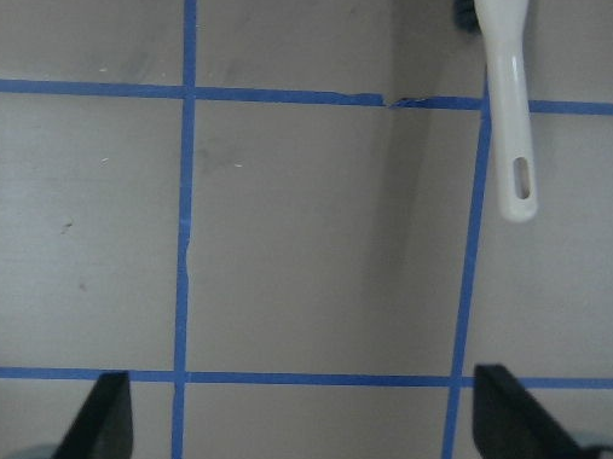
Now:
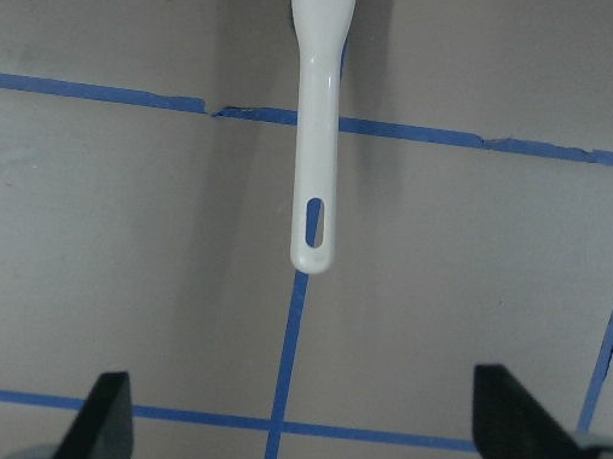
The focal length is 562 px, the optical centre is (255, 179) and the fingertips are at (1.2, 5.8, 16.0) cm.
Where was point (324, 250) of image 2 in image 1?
[532, 200]
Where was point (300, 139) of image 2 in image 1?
[499, 111]
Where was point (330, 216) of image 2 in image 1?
[532, 172]
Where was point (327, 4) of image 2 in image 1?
out of view
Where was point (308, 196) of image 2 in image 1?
[513, 156]
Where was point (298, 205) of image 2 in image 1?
[504, 165]
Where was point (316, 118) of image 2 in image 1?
[509, 93]
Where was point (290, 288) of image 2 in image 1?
[463, 253]
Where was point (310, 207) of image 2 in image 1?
[516, 165]
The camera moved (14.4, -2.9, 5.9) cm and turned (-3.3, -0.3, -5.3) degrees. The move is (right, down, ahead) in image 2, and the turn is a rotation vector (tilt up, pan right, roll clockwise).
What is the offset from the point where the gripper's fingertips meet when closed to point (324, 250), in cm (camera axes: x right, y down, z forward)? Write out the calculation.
Match in image 1: (532, 200)
Lens distortion: small
Without the rotation = (532, 200) rotated by (3.3, 0.3, 5.3) degrees = (534, 193)
Shift in x = 534 - 324 = 210 px
Pixels from centre = 534 - 255 = 279 px
Depth = (focal length · move right - pixels from centre · move ahead) / shift = (562 · 14.4 - 279 · 5.9) / 210 = (8092.8 - 1646.1) / 210 = 6446.7 / 210 = 30.7 cm
Right of the camera = (x - centre x) · depth / focal length = (324 - 255) · 30.7 / 562 = 3.8 cm
Down from the camera = (y - centre y) · depth / focal length = (250 - 179) · 30.7 / 562 = 3.9 cm
Offset = (right, down, depth) - fingertips = (3.8, 3.9, 30.7) - (1.2, 5.8, 16.0) = (2.6, -1.9, 14.7) cm
If I closed now, would that point be between the fingertips? no
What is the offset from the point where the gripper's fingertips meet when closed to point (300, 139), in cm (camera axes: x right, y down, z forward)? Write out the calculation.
Match in image 1: (499, 111)
Lens distortion: small
Without the rotation = (499, 111) rotated by (3.3, 0.3, 5.3) degrees = (511, 101)
Shift in x = 511 - 300 = 211 px
Pixels from centre = 511 - 255 = 256 px
Depth = (focal length · move right - pixels from centre · move ahead) / shift = (562 · 14.4 - 256 · 5.9) / 211 = (8092.8 - 1510.4) / 211 = 6582.4 / 211 = 31.2 cm
Right of the camera = (x - centre x) · depth / focal length = (300 - 255) · 31.2 / 562 = 2.5 cm
Down from the camera = (y - centre y) · depth / focal length = (139 - 179) · 31.2 / 562 = -2.2 cm
Offset = (right, down, depth) - fingertips = (2.5, -2.2, 31.2) - (1.2, 5.8, 16.0) = (1.3, -8.0, 15.2) cm
If I closed now, would that point be between the fingertips? no
